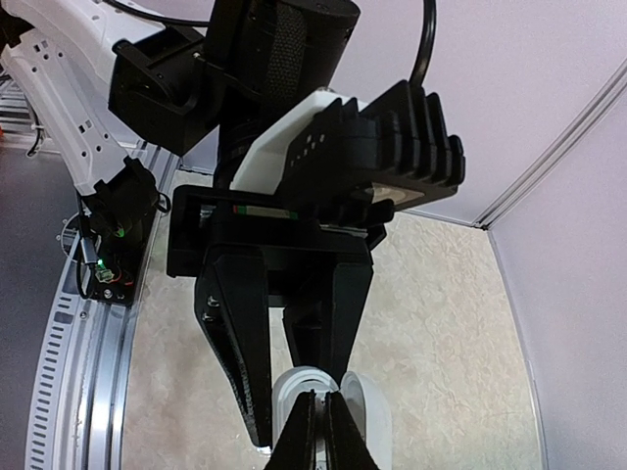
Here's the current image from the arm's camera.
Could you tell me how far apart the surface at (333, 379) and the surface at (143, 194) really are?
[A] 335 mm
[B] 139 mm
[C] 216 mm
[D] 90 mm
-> [A] 335 mm
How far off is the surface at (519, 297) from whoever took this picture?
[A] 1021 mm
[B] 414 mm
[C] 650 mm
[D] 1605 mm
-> [C] 650 mm
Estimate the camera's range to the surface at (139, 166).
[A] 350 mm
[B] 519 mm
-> [A] 350 mm
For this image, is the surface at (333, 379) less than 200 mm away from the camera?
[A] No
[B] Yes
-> [B] Yes
